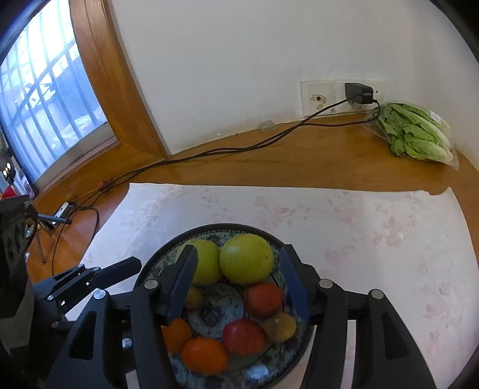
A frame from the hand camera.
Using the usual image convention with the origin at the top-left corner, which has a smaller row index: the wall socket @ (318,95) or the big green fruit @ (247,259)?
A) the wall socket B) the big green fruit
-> A)
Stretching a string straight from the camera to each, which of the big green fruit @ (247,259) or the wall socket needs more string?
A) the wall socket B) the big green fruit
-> A)
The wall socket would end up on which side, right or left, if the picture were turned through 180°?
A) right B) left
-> B)
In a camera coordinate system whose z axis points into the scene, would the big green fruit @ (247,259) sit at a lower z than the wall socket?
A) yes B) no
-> A)
